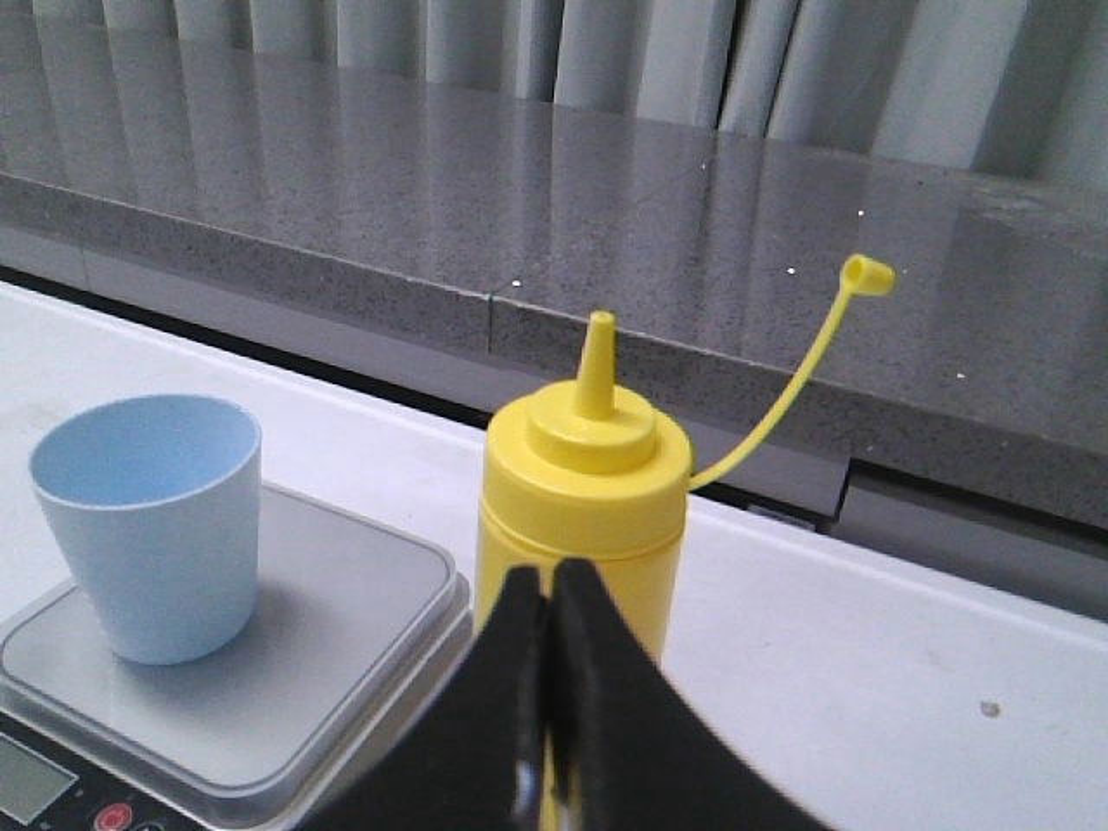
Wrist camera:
Report the depth value at the cup. No need to be exact. Tell me briefly. Depth: 28 cm.
Give me the range from the camera to the bottle. No need to be exact. Tell me briefly. Somewhere near 23 cm.
Estimate the actual length of the cup. No need to be exact. Answer in a sentence. I'd say 10 cm.
